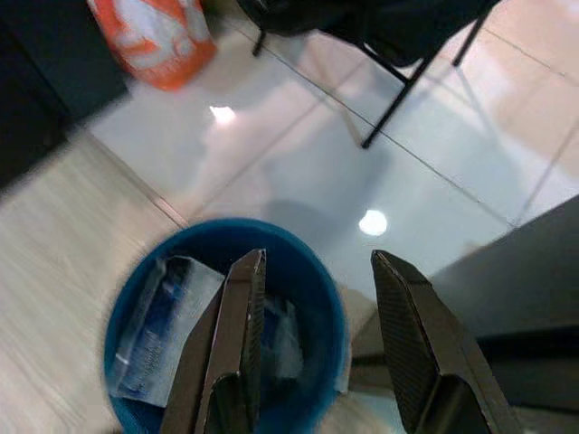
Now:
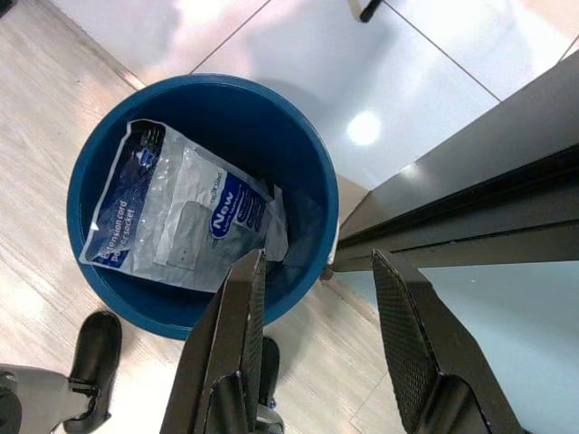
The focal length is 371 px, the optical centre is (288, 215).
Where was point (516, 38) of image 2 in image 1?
[501, 159]
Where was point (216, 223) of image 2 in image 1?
hidden
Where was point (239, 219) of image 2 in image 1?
hidden
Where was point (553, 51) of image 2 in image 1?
[536, 170]
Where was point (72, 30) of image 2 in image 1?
[116, 164]
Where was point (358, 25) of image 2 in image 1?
[360, 152]
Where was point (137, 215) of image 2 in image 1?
[166, 345]
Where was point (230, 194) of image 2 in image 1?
hidden
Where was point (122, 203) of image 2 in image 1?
[153, 336]
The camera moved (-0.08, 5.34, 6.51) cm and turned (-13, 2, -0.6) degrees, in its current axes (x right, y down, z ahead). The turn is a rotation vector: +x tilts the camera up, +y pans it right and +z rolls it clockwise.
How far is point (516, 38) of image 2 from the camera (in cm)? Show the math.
Match in image 1: (501, 159)
Lens distortion: small
With the camera's turn undone = (501, 159) rotated by (13, -2, 0.6) degrees = (498, 73)
Parallax in y = 73 - 38 = 35 px
Pixels from centre = 73 - 215 = -142 px
Depth = (focal length * move down - pixels from centre * move ahead) / parallax = (371 * 5.34 - (-142) * 6.51) / 35 = (1981.14 - (-924.42)) / 35 = 2905.56 / 35 = 83.0 cm
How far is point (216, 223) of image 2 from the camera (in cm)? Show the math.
Match in image 1: hidden, so can't triangulate
Depth: about 52.5 cm
